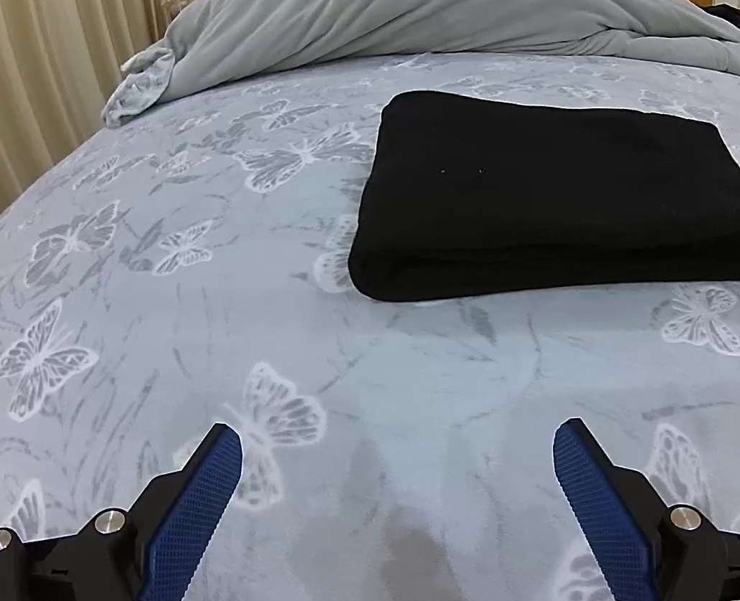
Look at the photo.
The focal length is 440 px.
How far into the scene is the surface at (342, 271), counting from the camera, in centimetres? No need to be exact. 26
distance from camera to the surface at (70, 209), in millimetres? 433
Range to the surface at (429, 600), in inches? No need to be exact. 5
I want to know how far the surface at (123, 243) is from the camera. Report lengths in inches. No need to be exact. 13
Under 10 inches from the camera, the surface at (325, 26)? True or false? False
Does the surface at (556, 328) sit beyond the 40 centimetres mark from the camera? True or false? False
